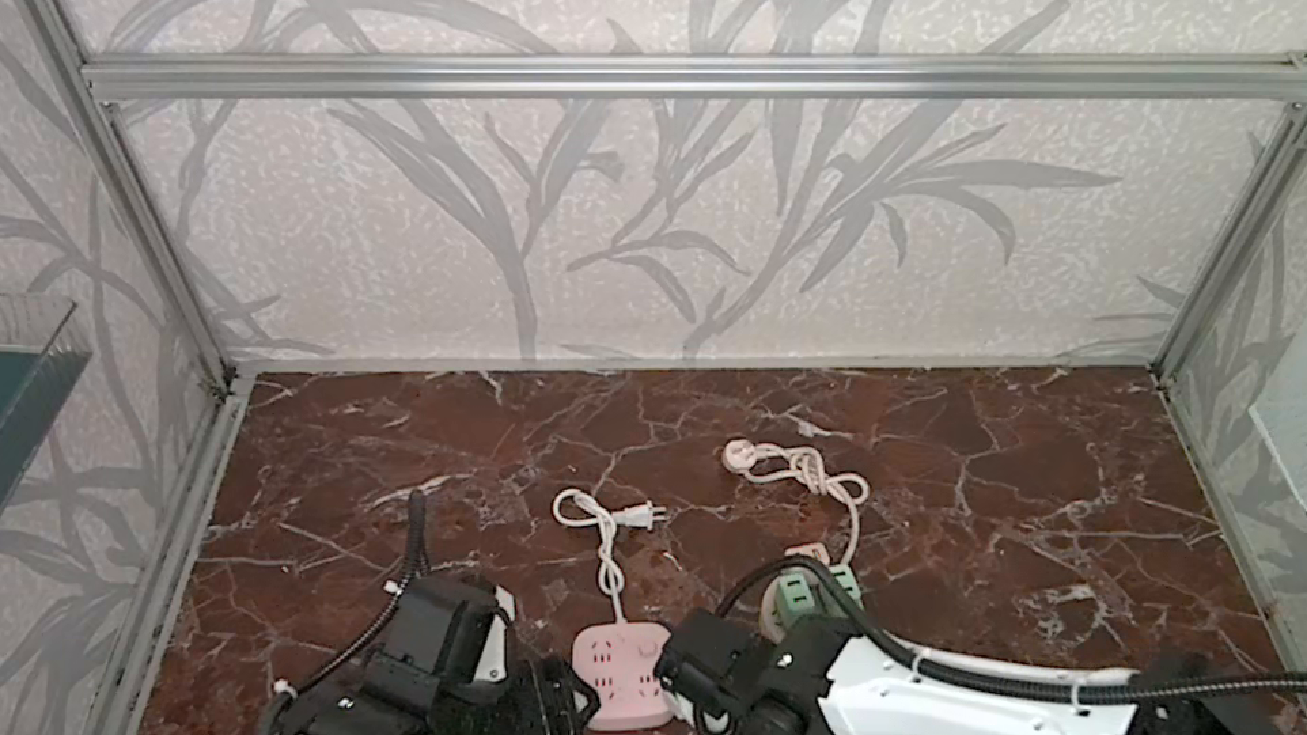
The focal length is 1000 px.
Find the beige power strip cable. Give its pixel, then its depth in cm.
(756, 459), 112.6 cm
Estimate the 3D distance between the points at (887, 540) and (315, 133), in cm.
73.8
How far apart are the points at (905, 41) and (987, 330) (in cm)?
41.5
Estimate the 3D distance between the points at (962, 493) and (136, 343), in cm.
93.9
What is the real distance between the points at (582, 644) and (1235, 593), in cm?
68.1
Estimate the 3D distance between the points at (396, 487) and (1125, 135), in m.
0.872
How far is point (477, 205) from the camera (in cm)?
110.7
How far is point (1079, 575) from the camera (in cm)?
105.5
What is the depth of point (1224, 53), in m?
0.974
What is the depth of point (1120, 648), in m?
0.997
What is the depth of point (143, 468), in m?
1.129
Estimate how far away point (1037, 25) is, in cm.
95.9
